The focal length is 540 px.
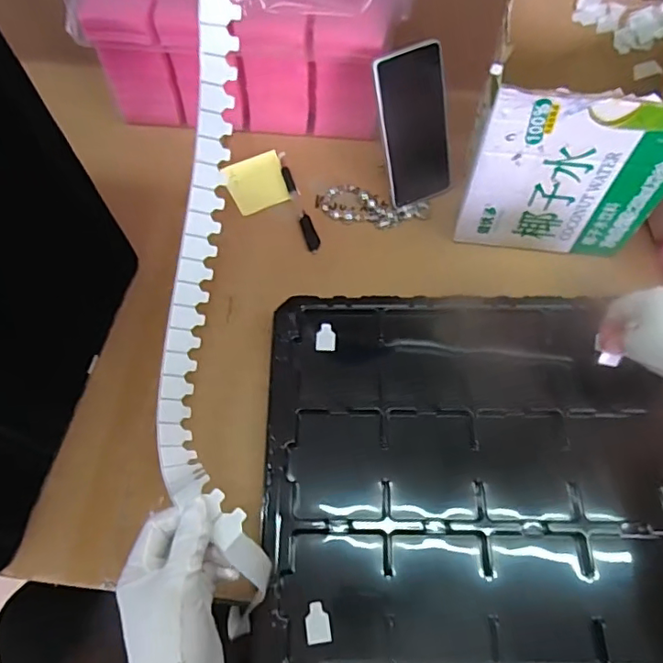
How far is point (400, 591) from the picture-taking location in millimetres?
437

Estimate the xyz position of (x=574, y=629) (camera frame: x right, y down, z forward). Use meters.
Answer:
(0.190, 0.233, 0.424)

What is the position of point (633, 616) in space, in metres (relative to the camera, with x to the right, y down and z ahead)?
(0.234, 0.221, 0.420)

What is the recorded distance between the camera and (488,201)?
55.8 centimetres

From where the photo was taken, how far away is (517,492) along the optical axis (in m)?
0.47

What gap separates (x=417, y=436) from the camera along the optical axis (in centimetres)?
49.3

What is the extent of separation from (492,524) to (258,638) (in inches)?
8.39

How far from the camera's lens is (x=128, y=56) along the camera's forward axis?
2.011 feet

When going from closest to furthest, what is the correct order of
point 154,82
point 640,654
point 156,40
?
1. point 640,654
2. point 156,40
3. point 154,82

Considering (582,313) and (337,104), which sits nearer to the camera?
(582,313)

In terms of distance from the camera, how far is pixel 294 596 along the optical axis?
17.30 inches

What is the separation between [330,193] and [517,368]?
29.7 cm

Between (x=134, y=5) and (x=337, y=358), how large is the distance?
1.348ft

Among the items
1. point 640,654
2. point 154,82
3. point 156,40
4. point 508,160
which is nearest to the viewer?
point 640,654

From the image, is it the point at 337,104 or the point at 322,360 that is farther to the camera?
the point at 337,104

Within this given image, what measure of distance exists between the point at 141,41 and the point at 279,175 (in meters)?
0.20

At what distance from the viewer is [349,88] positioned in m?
0.62

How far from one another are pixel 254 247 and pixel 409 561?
363mm

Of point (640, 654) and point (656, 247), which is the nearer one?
point (640, 654)

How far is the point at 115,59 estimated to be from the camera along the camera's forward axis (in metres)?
0.61

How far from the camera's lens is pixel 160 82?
634 mm

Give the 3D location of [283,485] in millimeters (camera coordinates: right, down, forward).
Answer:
(-42, 136, 478)

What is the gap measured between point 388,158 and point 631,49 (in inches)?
9.98
